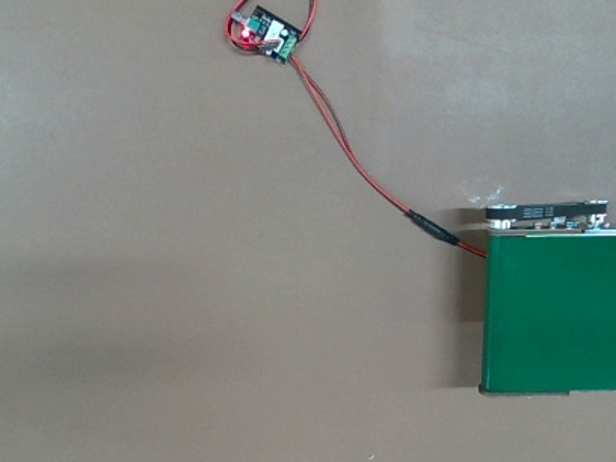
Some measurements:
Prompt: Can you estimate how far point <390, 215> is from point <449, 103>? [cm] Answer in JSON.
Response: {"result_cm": 12.2}

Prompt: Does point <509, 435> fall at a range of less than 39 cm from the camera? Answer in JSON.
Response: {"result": false}

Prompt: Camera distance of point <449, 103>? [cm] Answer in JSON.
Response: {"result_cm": 58.1}

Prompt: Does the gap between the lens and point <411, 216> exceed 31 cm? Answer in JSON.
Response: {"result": true}

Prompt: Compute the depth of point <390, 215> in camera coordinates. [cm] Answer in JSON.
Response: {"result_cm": 59.4}

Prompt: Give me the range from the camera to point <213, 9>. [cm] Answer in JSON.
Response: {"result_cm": 56.2}

